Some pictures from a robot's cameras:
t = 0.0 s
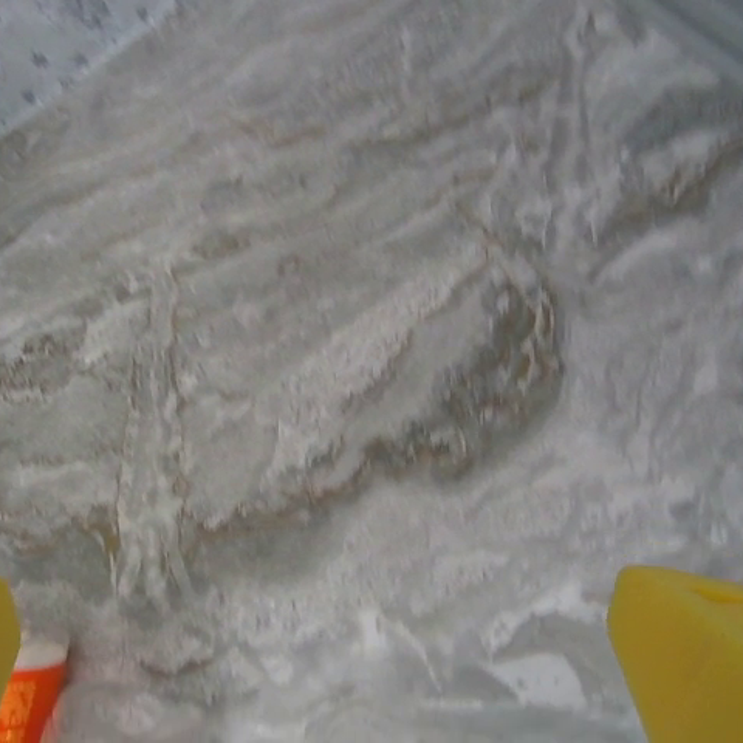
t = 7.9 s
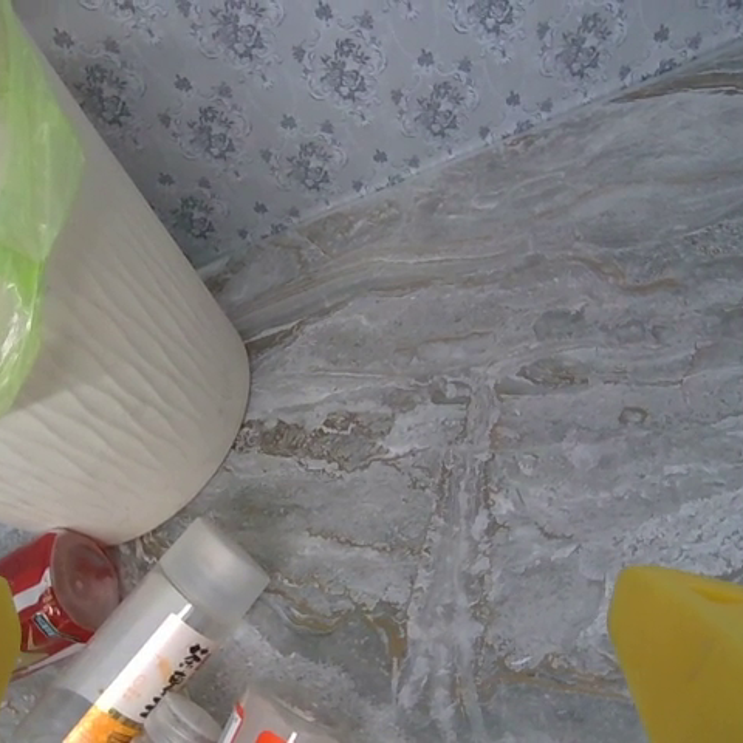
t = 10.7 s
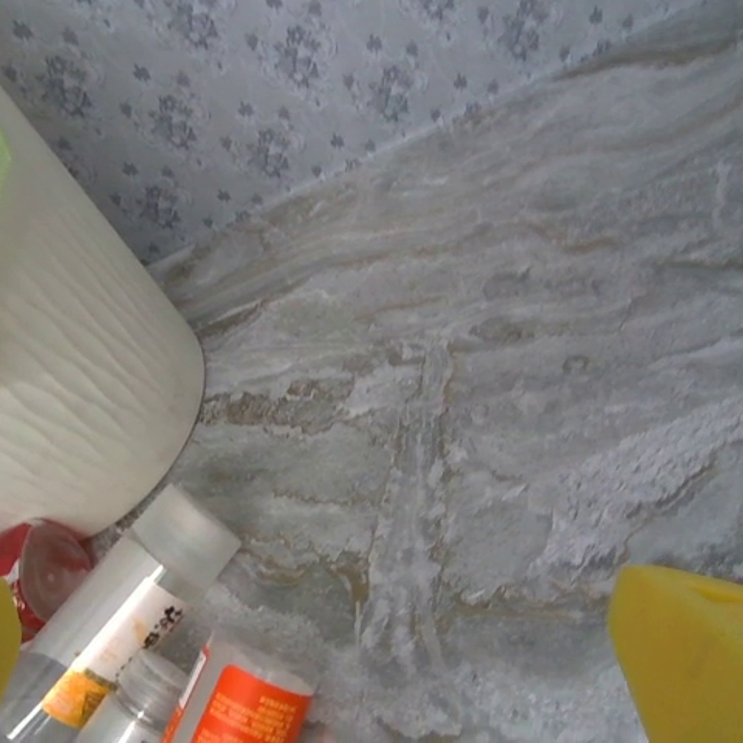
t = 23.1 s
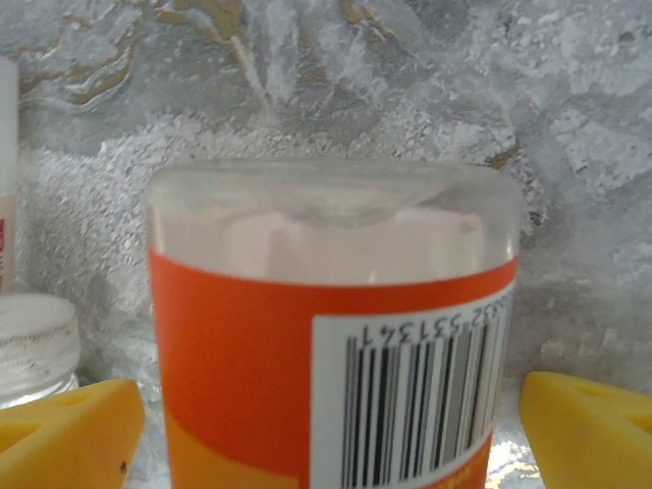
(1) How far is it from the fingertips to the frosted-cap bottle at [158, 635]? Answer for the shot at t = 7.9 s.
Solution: 262 mm
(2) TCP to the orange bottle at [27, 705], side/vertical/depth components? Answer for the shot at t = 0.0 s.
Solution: 121 mm to the left, 168 mm down, 104 mm forward
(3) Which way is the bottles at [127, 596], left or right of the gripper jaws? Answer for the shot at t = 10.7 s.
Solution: left
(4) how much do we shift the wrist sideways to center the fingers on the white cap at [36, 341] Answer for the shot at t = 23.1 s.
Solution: 85 mm to the left
